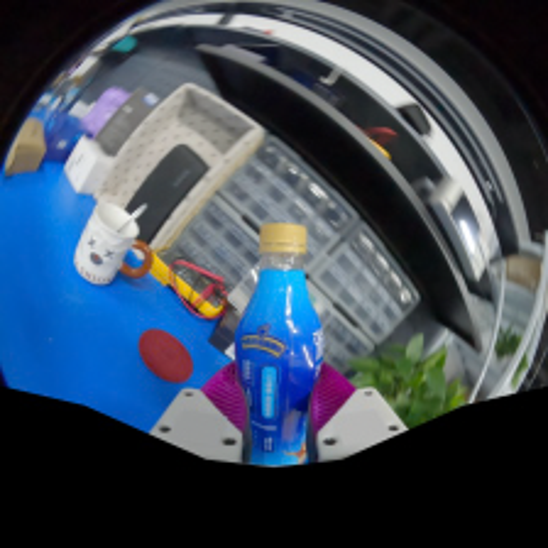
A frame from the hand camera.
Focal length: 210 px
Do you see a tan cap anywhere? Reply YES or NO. YES
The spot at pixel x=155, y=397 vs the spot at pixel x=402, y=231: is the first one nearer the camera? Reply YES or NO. YES
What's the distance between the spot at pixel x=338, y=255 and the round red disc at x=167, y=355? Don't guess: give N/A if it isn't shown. 39.6 cm
